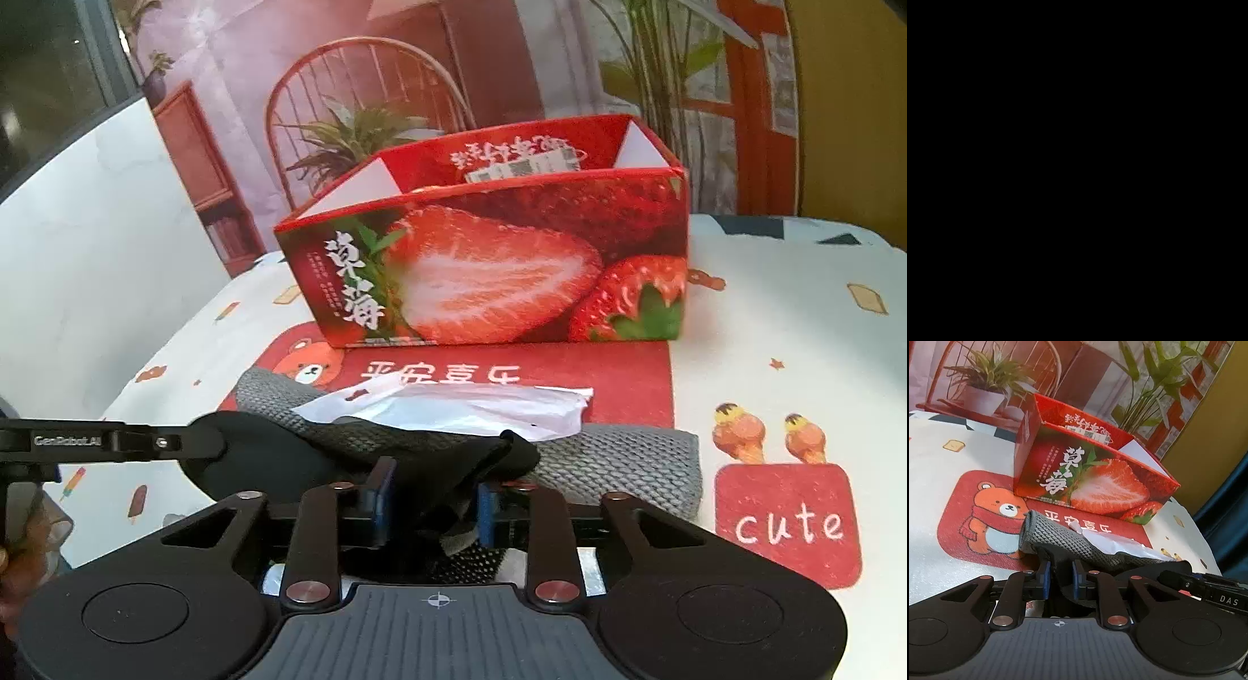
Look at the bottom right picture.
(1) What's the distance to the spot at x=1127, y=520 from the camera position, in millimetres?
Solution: 392
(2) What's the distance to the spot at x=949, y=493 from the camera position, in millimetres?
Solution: 226
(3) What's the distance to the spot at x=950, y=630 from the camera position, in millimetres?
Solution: 44
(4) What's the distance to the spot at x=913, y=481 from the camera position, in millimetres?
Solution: 202
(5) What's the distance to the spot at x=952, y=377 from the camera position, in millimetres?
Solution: 396
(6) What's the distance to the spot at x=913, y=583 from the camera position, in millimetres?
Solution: 127
